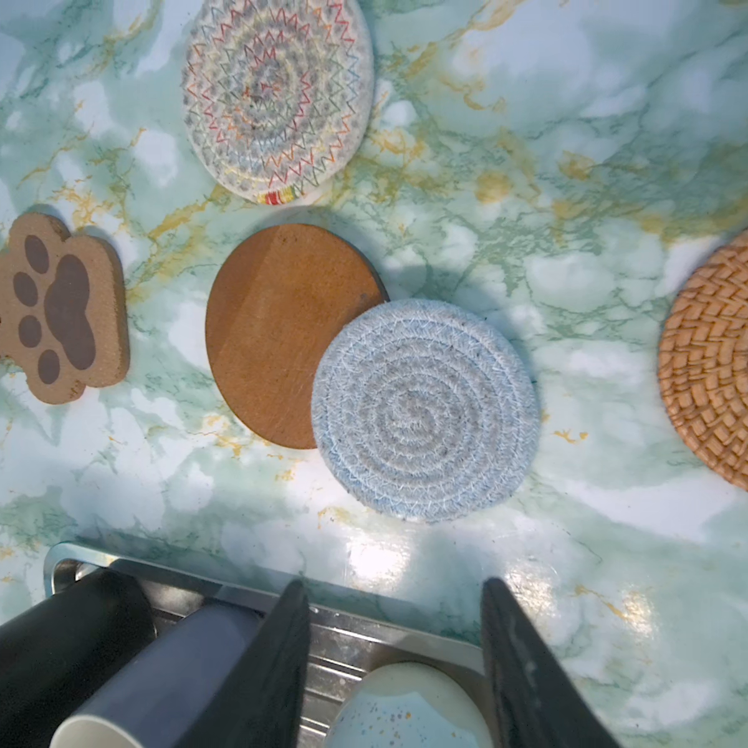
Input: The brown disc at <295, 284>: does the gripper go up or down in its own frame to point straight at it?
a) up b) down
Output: a)
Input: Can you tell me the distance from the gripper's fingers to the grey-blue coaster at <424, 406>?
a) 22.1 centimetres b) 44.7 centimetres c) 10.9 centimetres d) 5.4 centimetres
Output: c)
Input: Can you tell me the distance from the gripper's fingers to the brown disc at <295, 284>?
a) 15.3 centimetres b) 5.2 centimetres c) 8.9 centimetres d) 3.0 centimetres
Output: a)
